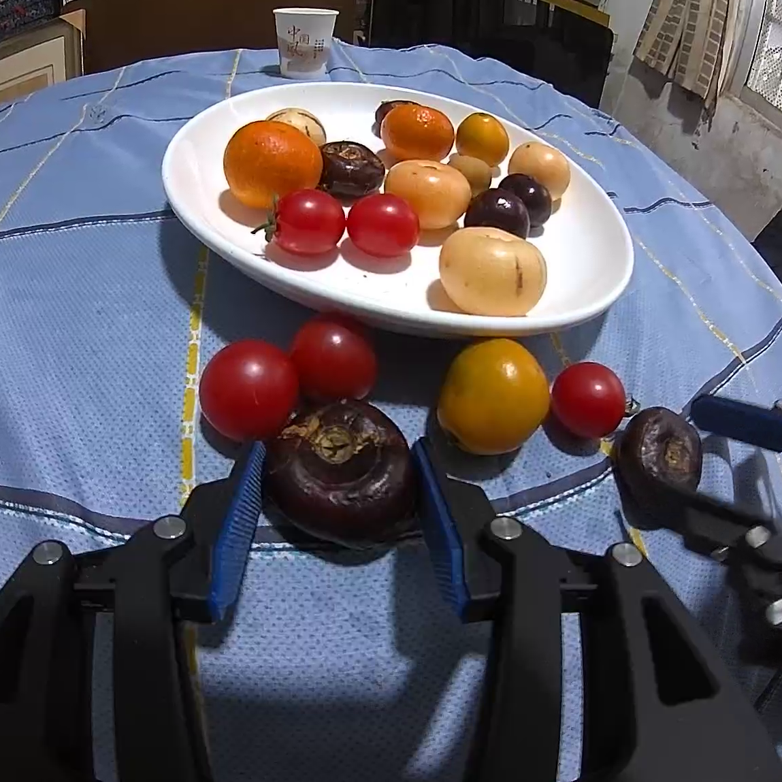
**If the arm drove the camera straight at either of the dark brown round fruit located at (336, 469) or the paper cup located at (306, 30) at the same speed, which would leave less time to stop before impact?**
The dark brown round fruit.

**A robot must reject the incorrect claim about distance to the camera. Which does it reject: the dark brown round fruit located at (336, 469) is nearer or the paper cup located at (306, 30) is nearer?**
The paper cup is nearer.

